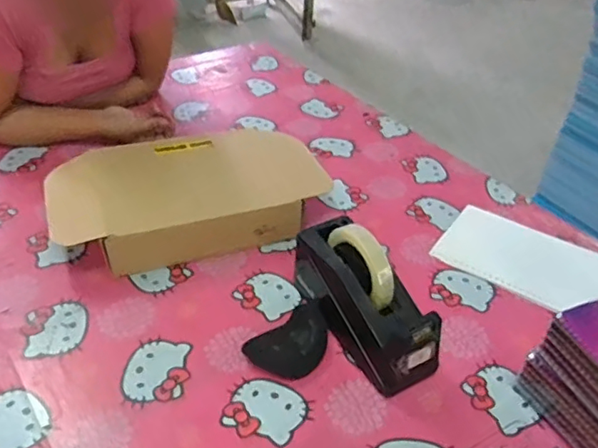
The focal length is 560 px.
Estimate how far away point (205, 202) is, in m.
0.77
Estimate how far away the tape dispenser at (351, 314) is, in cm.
64.0
